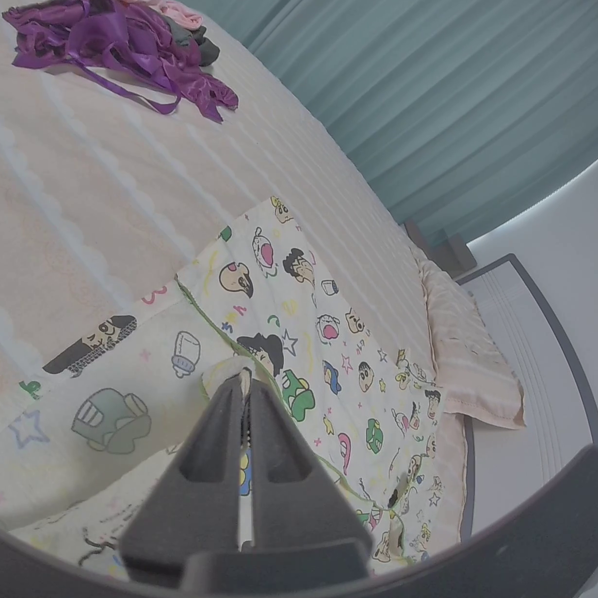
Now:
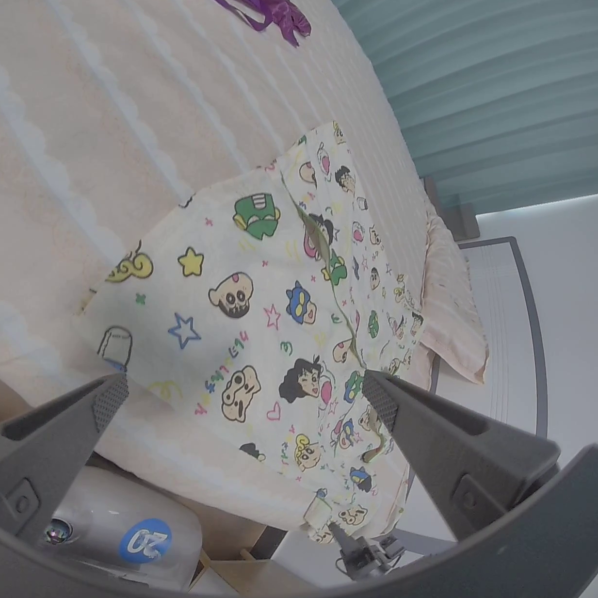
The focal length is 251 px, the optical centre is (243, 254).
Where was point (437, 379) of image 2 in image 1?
[474, 439]
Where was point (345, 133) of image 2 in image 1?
[294, 206]
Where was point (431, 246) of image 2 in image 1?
[430, 296]
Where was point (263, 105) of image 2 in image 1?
[161, 203]
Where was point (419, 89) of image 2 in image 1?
[376, 138]
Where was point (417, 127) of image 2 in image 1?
[387, 173]
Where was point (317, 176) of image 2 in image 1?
[252, 276]
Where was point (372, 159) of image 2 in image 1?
[337, 226]
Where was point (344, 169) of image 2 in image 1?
[296, 252]
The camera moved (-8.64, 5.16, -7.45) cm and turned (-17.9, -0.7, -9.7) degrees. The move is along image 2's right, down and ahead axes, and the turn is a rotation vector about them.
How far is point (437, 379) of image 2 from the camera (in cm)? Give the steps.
Same point in image 1: (474, 439)
Lens distortion: too large to triangulate
Estimated depth: about 75.8 cm
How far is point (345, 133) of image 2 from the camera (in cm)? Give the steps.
Same point in image 1: (294, 206)
Lens distortion: too large to triangulate
Estimated depth: about 45.3 cm
